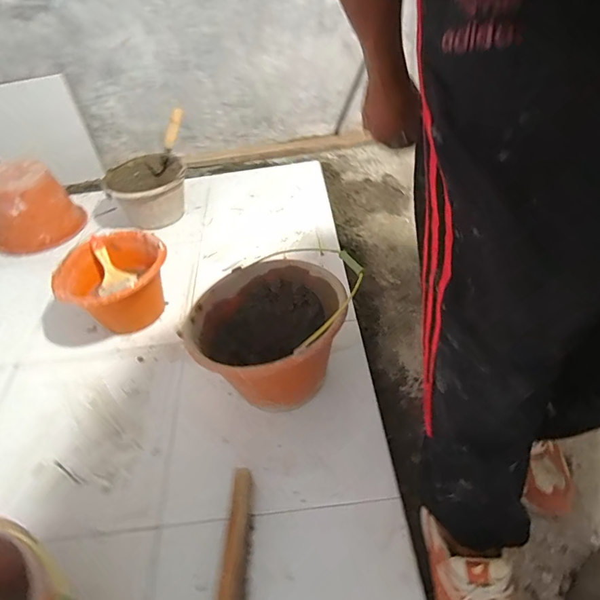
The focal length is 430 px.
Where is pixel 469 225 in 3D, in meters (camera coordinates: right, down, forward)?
(0.158, -0.070, 0.397)

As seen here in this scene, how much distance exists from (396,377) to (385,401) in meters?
0.069

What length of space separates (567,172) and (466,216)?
0.092 meters

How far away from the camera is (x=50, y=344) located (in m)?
1.055

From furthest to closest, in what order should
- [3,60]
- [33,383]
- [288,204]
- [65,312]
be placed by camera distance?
[3,60]
[288,204]
[65,312]
[33,383]

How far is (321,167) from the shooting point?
60.77 inches

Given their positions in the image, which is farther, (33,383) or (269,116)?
(269,116)

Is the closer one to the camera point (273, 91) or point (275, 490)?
point (275, 490)

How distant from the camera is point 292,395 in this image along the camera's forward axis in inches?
32.39

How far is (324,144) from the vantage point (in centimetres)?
182.2

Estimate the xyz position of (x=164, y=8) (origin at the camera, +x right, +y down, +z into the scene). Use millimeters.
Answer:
(-477, -1028, 1502)

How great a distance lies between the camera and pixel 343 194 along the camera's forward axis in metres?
1.492

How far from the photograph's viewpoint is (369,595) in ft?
1.996

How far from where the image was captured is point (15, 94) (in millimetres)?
1688

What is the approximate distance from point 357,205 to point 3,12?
4.669 ft

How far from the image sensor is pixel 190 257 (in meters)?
1.220

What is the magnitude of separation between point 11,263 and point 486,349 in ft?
4.692

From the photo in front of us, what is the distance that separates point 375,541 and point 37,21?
1.922m

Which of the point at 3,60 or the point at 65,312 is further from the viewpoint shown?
the point at 3,60

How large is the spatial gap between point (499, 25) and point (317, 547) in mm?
700

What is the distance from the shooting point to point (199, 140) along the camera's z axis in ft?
5.980

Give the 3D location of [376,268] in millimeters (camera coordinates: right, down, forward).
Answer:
(213, -88, 1186)

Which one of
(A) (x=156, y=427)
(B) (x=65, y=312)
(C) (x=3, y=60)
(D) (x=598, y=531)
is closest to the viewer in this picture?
(D) (x=598, y=531)
